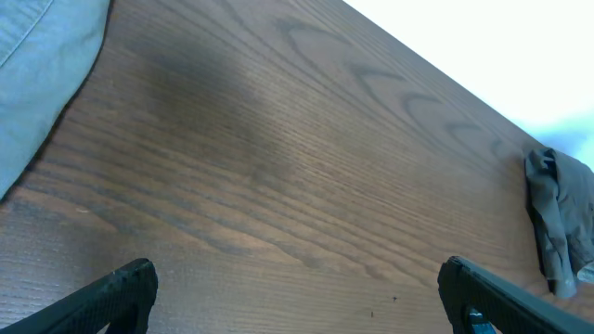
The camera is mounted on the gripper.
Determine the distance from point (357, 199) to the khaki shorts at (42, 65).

30.1 centimetres

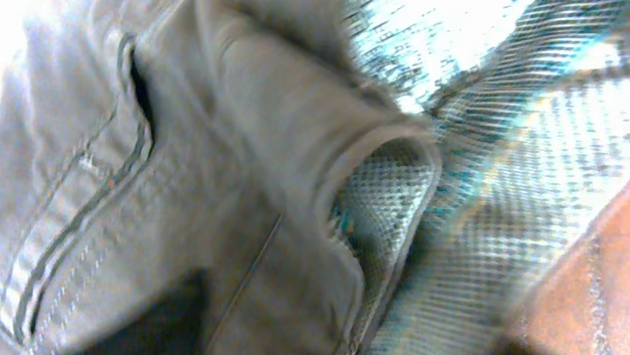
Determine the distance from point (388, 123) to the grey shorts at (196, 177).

7.4 centimetres

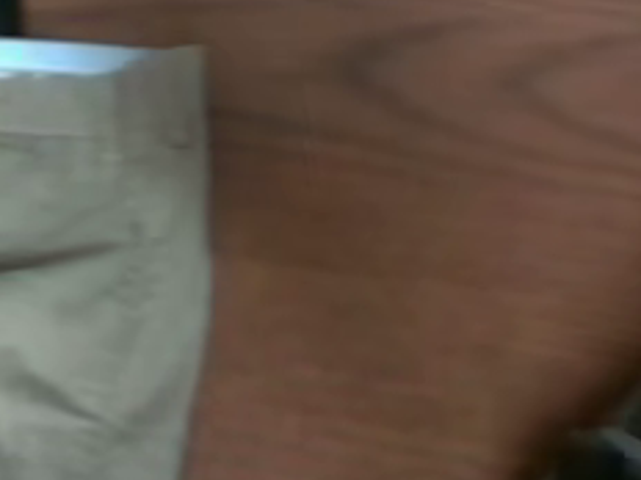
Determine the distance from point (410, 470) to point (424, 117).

17.4 centimetres

